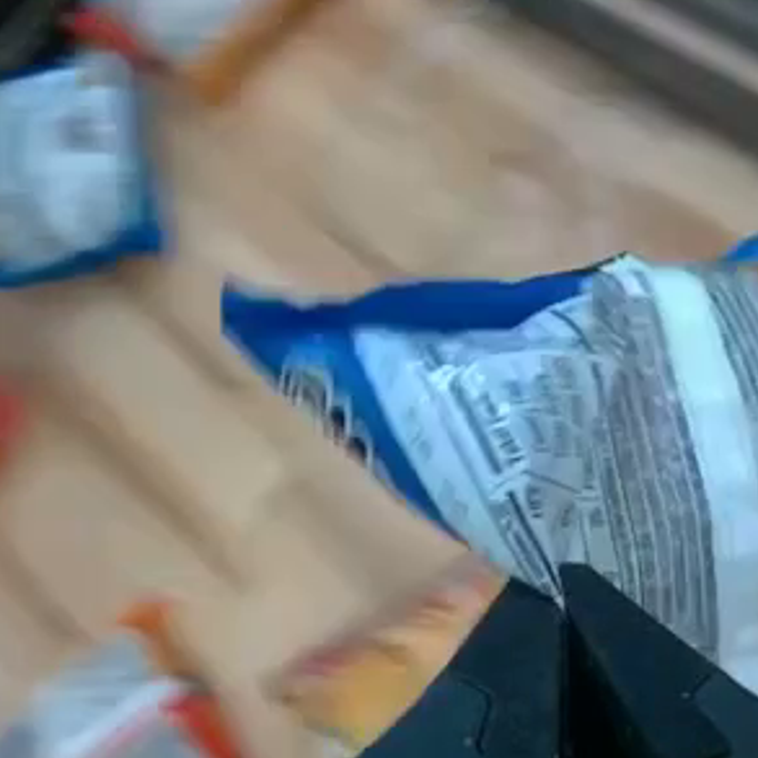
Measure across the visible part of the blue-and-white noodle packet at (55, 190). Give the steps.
True size ≈ 12.0 cm
Edges: (36, 71), (69, 275)
Apparent size = √((69 − 36)² + (275 − 71)²) = 207 px
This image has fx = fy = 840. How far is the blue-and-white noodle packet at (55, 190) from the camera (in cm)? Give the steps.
Depth = focal length × true size / apparent size = 840 × 12.0 / 207 = 48.7 cm
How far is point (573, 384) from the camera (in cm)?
11.4
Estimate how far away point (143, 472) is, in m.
0.435
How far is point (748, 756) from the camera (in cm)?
6.0
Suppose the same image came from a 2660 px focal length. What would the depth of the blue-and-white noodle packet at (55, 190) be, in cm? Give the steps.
Depth = focal length × true size / apparent size = 2660 × 12.0 / 207 = 154.2 cm
